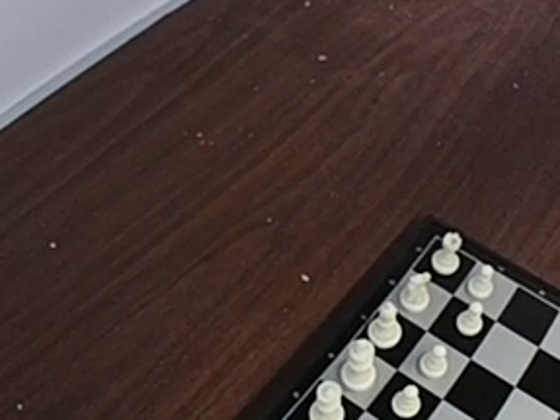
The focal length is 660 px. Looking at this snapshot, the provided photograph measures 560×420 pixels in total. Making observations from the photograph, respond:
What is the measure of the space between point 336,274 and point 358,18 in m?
0.286

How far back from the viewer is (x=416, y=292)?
38.2 cm

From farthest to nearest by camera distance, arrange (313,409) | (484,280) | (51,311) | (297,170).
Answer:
(297,170), (51,311), (484,280), (313,409)

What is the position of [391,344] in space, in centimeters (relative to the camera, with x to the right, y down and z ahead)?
(6.5, 7.9, 37.6)

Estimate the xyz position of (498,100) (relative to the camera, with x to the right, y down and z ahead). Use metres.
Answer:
(0.185, -0.090, 0.529)

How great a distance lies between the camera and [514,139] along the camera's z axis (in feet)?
1.646

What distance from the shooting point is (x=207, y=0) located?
24.80 inches

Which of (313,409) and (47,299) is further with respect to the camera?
(47,299)

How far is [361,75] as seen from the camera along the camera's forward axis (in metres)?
0.553

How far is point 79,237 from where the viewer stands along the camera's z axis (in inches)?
17.87

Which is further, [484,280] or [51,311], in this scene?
[51,311]

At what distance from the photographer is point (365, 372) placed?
35.5 centimetres

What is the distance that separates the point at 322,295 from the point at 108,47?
1.082 feet

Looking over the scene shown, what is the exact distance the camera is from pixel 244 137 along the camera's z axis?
1.672 ft

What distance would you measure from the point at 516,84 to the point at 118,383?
1.322ft

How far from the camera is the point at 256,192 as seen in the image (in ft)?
1.562

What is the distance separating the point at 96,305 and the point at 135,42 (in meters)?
0.280

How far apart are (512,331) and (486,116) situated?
0.205 metres

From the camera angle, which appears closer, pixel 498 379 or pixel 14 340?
pixel 498 379

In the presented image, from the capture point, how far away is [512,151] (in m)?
0.493

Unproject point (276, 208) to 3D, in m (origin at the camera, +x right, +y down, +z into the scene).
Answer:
(-0.003, -0.001, 0.466)

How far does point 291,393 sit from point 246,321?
65 millimetres

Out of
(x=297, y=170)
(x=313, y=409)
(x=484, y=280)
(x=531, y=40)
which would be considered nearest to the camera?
(x=313, y=409)
